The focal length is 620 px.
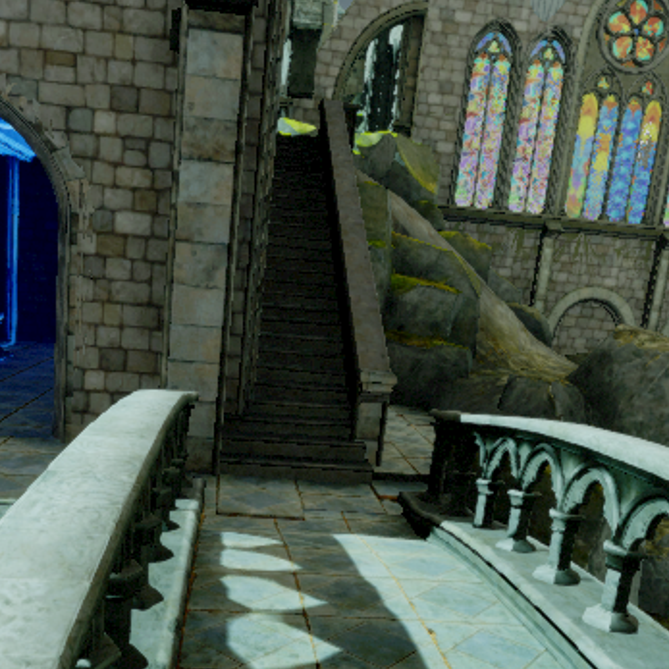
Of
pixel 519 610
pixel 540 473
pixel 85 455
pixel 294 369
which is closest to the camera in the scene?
pixel 85 455

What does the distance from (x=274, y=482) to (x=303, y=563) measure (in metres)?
3.12

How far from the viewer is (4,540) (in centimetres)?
163

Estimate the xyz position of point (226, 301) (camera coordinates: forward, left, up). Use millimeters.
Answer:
(8109, 1459, 403)

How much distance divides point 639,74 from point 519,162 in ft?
80.7

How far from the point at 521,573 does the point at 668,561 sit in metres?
6.52

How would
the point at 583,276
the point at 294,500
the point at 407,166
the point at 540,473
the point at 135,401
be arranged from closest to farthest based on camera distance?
the point at 135,401 → the point at 540,473 → the point at 294,500 → the point at 407,166 → the point at 583,276

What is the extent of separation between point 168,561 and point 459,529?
2936 mm

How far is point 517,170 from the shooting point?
50.8 m

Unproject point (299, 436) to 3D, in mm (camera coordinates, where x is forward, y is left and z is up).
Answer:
(9008, 546, -1540)

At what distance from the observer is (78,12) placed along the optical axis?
850cm

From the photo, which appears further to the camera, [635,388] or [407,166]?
[407,166]

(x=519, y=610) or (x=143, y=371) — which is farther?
(x=143, y=371)

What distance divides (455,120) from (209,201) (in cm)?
1941

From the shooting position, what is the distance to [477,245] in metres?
21.4

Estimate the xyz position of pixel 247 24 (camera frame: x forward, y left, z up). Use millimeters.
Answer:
(7853, 1111, 3768)

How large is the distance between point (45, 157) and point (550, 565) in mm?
8219

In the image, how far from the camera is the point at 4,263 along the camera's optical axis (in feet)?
58.1

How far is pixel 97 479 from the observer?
2.16 metres

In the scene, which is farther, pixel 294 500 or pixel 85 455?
pixel 294 500

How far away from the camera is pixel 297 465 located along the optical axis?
852cm

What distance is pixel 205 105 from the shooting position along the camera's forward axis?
7887 millimetres

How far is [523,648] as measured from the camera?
164 inches
